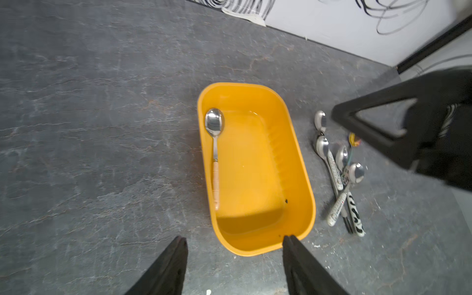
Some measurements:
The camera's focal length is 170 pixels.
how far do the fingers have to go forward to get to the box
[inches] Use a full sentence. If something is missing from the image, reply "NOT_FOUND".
In the gripper's forward direction, the gap from the tips to the box measures 8.1 in.
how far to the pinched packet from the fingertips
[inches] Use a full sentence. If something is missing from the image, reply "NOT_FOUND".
NOT_FOUND
